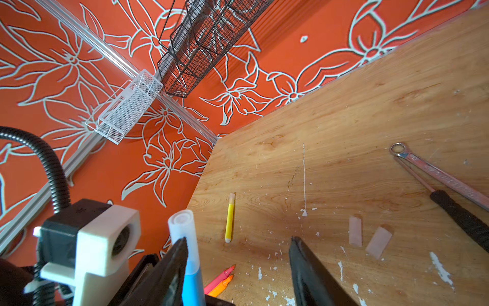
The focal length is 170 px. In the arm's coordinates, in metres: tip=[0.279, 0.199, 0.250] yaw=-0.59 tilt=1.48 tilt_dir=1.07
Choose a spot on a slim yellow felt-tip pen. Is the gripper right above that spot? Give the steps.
Slim yellow felt-tip pen: at (229, 217)
Spot straight below the gripper: below the picture
Offset right in the picture ~ -0.250 m
Offset up in the picture ~ 0.248 m
Picture right, in the arm's axes = (cos(yaw), sin(yaw)) = (cos(-0.59), sin(-0.59)) = (0.831, -0.556)
Picture up, in the arm's axes = (-sin(yaw), cos(yaw)) = (0.556, 0.831)
Move = offset right * picture right + offset up * picture up = -0.250 * (0.831, -0.556) + 0.248 * (0.556, 0.831) = (-0.070, 0.345) m
Target = tip + move = (0.279, 0.199) + (-0.070, 0.345) = (0.209, 0.544) m
Length of the move = sqrt((-0.070)**2 + 0.345**2) = 0.352 m
Lined up (within 0.02 m)? 0.352 >= 0.02, so no
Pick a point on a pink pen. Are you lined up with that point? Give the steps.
Pink pen: at (219, 277)
Spot straight below the gripper: below the picture
Offset right in the picture ~ -0.277 m
Offset up in the picture ~ 0.117 m
Picture right, in the arm's axes = (cos(yaw), sin(yaw)) = (cos(-0.59), sin(-0.59)) = (0.831, -0.556)
Picture up, in the arm's axes = (-sin(yaw), cos(yaw)) = (0.556, 0.831)
Move = offset right * picture right + offset up * picture up = -0.277 * (0.831, -0.556) + 0.117 * (0.556, 0.831) = (-0.165, 0.251) m
Target = tip + move = (0.279, 0.199) + (-0.165, 0.251) = (0.114, 0.450) m
Length of the move = sqrt((-0.165)**2 + 0.251**2) = 0.300 m
Lined up (within 0.02 m)? 0.300 >= 0.02, so no
